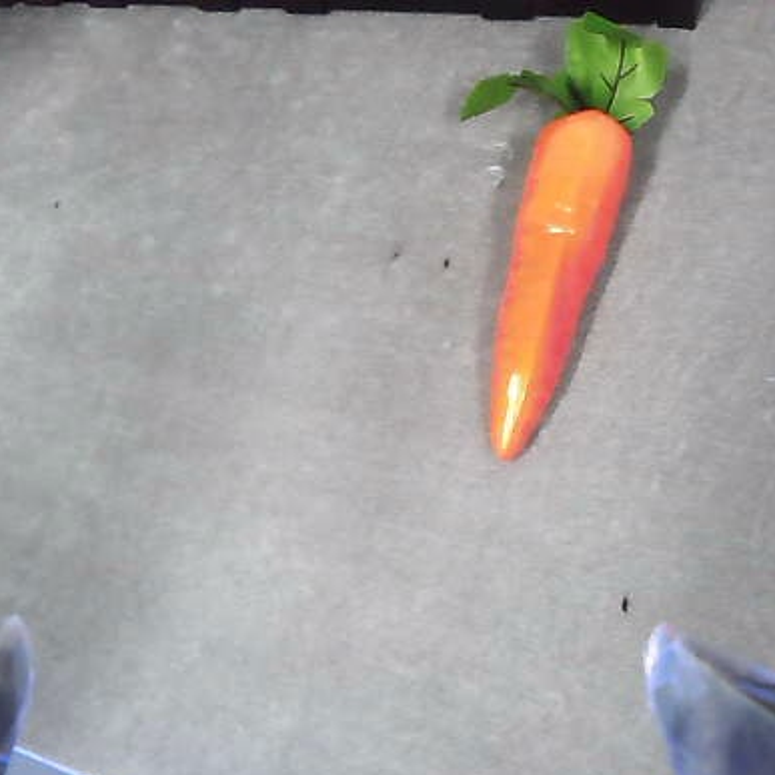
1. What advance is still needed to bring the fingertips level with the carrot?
24.9 cm.
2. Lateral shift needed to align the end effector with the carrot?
Right 9.0 cm.
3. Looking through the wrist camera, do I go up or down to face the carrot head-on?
Up.
